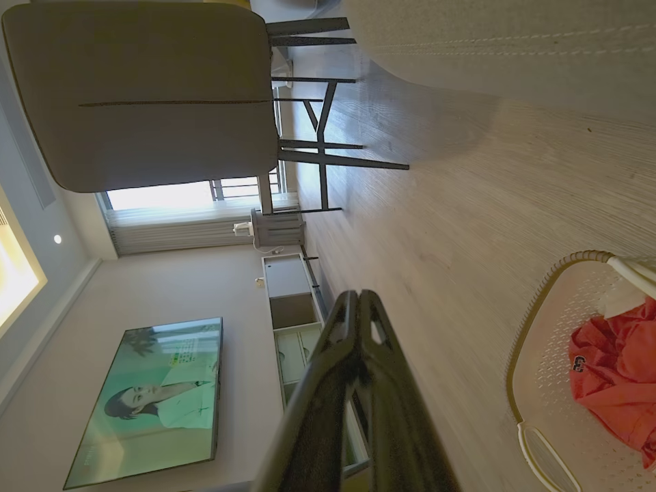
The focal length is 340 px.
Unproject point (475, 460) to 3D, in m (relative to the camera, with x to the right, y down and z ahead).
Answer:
(0.392, 0.571, 0.863)

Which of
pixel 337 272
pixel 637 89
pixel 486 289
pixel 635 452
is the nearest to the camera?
pixel 637 89

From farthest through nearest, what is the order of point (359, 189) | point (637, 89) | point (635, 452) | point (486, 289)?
1. point (359, 189)
2. point (486, 289)
3. point (635, 452)
4. point (637, 89)

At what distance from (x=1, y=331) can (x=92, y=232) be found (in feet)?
4.806

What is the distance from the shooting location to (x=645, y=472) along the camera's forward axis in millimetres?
355

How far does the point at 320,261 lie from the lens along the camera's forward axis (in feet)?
10.380

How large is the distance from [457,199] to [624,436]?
0.578 metres

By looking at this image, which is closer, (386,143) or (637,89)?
(637,89)

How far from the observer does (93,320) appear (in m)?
3.104

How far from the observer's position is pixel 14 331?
2.803 metres

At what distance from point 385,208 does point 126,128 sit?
898 millimetres

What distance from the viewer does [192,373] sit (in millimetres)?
2509

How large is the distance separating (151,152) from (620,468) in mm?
1060

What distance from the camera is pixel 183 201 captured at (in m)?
4.082

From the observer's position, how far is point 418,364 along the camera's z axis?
118.6 centimetres

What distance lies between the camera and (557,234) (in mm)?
534

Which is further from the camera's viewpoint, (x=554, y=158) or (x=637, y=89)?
(x=554, y=158)

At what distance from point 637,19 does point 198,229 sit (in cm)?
426.1

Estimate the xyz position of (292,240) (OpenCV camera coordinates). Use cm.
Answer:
(-40.7, -5.9, 403.6)

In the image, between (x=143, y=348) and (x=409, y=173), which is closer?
(x=409, y=173)

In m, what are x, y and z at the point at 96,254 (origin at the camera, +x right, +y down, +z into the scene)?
(-2.582, 0.096, 3.966)

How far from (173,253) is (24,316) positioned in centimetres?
144.4

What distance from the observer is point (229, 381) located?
2482 millimetres
